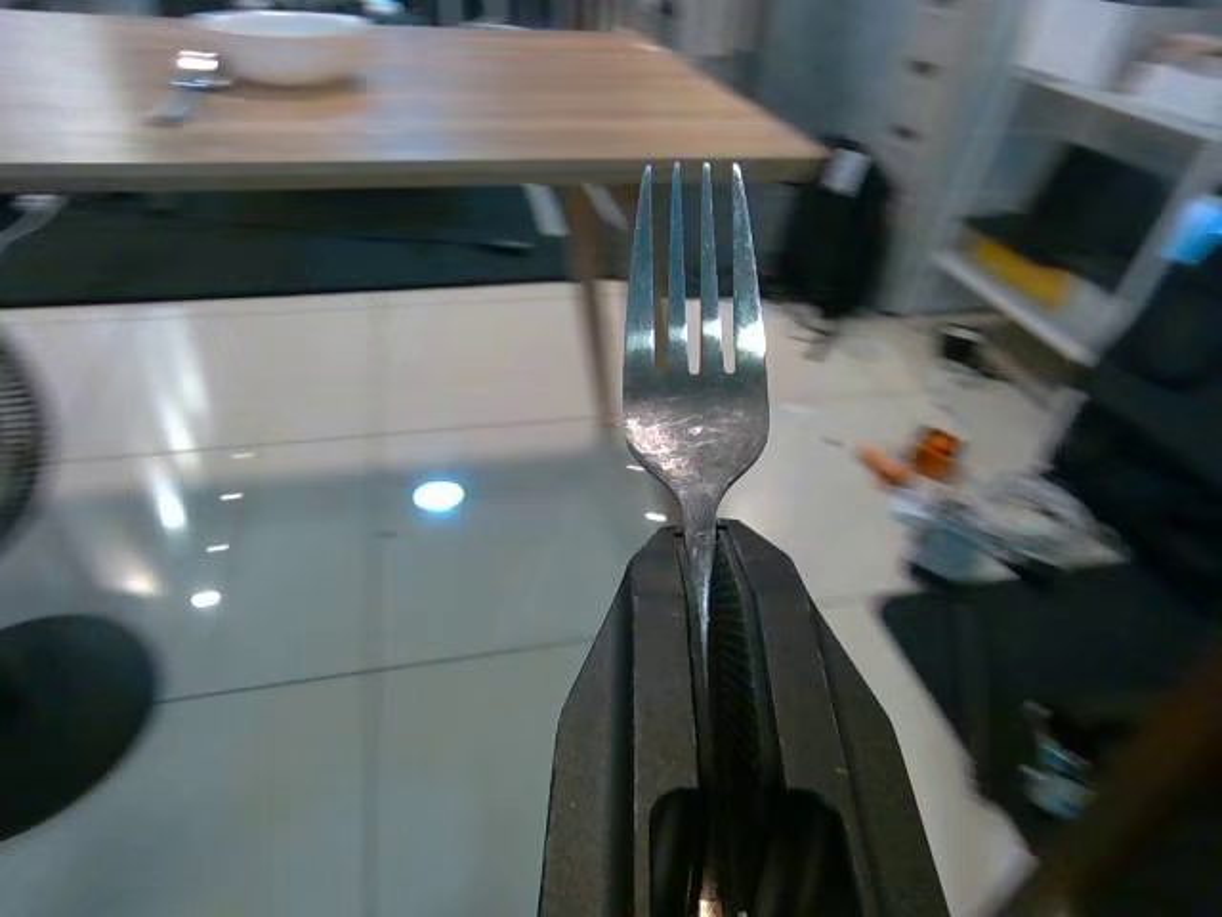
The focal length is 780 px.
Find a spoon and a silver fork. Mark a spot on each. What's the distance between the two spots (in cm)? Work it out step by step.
Spoon: pixel (197, 67), depth ≈ 69.8 cm
Silver fork: pixel (697, 425), depth ≈ 11.7 cm
Offset across the image ≈ 51.8 cm
Depth offset = 69.8 − 11.7 = 58.1 cm
Distance = √(offset across the image² + depth offset²) = √(51.8² + 58.1²) = 77.8 cm
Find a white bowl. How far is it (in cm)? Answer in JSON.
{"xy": [287, 39], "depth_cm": 67.8}
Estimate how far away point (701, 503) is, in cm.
10.7
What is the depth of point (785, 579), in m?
0.087
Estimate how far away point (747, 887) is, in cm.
7.2
